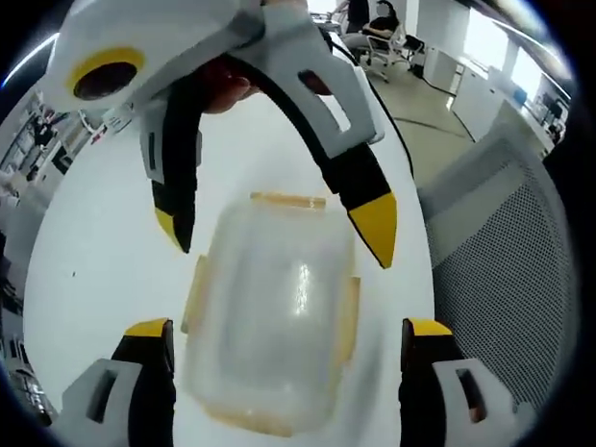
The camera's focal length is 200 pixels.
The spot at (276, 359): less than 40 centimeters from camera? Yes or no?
yes

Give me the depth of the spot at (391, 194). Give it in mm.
84 millimeters.

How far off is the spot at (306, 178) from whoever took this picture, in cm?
Around 27.3 centimeters.

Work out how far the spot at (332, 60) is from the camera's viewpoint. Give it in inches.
2.3 inches.

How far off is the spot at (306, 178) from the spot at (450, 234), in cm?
Best guess: 21.1 centimeters.

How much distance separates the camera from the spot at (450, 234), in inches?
Depth: 8.3 inches.

